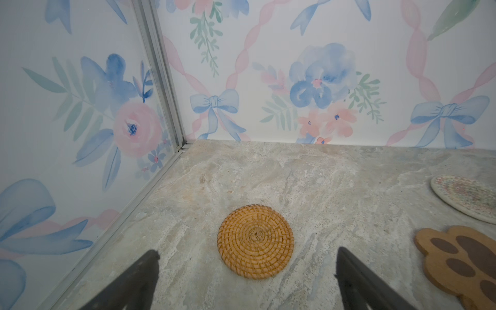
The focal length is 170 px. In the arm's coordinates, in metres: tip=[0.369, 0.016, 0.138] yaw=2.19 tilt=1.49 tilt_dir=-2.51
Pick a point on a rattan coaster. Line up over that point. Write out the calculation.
Rattan coaster: pixel (255, 241)
Spot straight below the gripper: below the picture
Gap right in the picture ≈ 0.008 m
Gap up in the picture ≈ 0.092 m
Picture right, in the arm's axes = (cos(yaw), sin(yaw)) = (cos(2.19), sin(2.19)) = (-0.580, 0.814)
Picture up, in the arm's axes = (-sin(yaw), cos(yaw)) = (-0.814, -0.580)
Move = gap right × picture right + gap up × picture up = 0.008 × (-0.580, 0.814) + 0.092 × (-0.814, -0.580) = (-0.080, -0.047) m
Goal = tip + move = (0.369, 0.016) + (-0.080, -0.047) = (0.289, -0.031) m
Distance to move = √((-0.080)² + (-0.047)²) = 0.093 m
Lined up before moving (within 0.02 m)? 0.093 ≥ 0.02, so no
